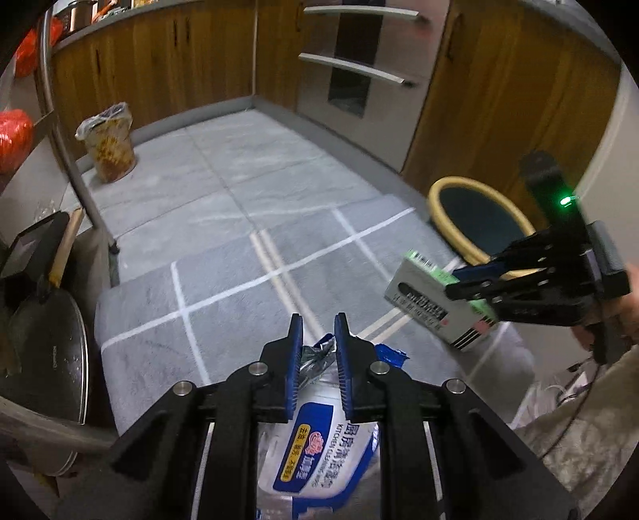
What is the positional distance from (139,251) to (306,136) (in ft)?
2.759

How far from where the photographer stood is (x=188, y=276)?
0.277 metres

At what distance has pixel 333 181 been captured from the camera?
0.833 meters

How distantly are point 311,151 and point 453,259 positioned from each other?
2.649 feet

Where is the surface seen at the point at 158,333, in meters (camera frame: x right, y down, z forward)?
(-0.179, 0.080, 0.228)

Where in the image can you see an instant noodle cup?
[109,142]

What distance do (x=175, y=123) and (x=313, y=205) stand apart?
3.340ft

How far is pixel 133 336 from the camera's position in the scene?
21.8cm

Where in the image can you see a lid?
[48,360]

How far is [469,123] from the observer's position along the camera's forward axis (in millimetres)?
440

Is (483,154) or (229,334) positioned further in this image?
(483,154)

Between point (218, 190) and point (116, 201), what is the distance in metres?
0.444

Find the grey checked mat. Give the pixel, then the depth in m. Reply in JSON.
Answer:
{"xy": [224, 280], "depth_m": 0.282}

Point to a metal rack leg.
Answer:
(67, 159)

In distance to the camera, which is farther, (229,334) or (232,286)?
(232,286)

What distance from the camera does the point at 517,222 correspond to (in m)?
0.397

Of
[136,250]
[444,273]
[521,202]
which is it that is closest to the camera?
[444,273]

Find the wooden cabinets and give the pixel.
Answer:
(159,64)

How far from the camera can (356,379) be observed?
0.254 feet

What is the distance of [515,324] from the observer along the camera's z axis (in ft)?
0.893

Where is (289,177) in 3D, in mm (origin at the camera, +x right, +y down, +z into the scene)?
(-94, -295, 822)

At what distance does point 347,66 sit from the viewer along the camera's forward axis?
582 mm
